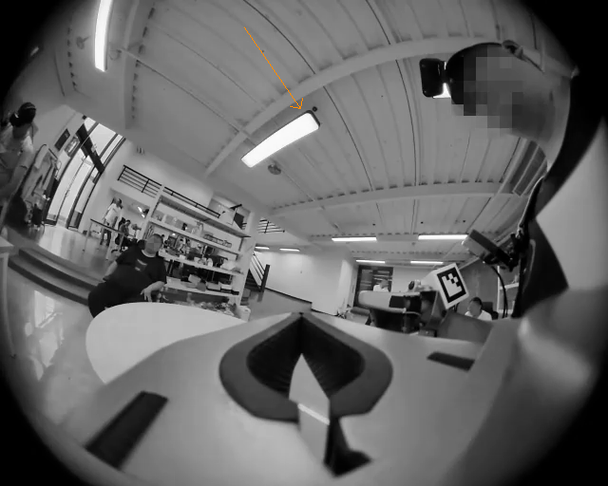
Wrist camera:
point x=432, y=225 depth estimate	2.69m.
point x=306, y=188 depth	2.70m.
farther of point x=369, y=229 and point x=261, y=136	Point x=369, y=229.
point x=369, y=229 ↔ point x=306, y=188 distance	2.19m.
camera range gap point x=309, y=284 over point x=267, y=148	4.15m.
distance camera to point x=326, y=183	2.43m.
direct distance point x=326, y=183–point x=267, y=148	1.27m.
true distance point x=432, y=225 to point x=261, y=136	3.95m.
